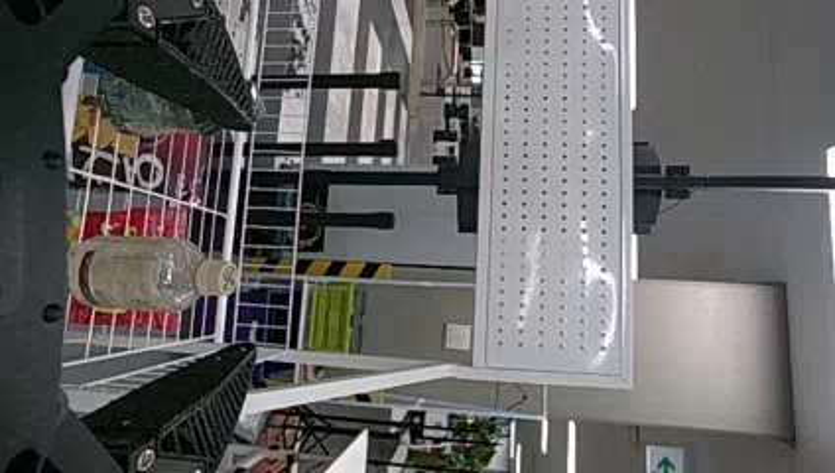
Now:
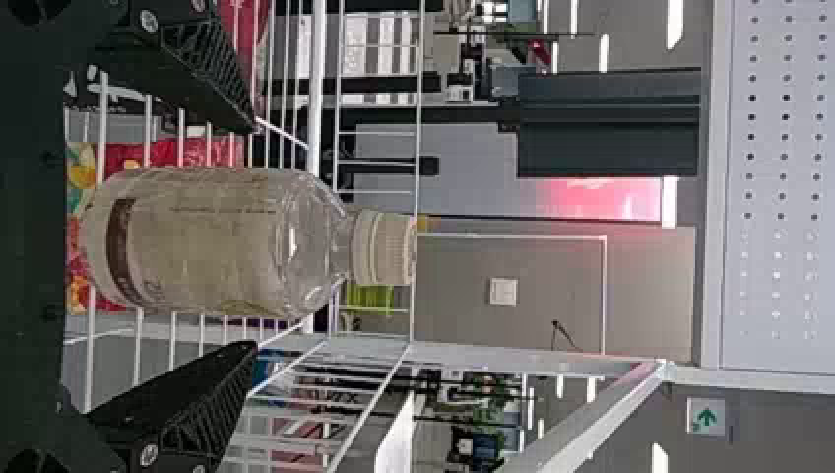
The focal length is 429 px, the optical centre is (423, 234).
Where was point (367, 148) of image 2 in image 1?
[337, 205]
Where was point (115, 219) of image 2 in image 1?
[84, 261]
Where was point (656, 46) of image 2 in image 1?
hidden
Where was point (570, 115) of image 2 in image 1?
hidden
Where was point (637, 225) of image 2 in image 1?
hidden
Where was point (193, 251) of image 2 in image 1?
[118, 276]
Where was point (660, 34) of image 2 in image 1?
hidden
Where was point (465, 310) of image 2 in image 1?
[423, 354]
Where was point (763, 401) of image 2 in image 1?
[713, 447]
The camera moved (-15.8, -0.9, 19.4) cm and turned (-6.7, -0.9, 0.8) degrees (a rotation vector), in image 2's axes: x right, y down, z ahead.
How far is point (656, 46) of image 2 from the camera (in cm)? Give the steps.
In image 1: hidden, so can't triangulate
Estimated depth: about 402.5 cm
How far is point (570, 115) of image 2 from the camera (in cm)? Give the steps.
In image 1: hidden, so can't triangulate
Estimated depth: about 125.8 cm
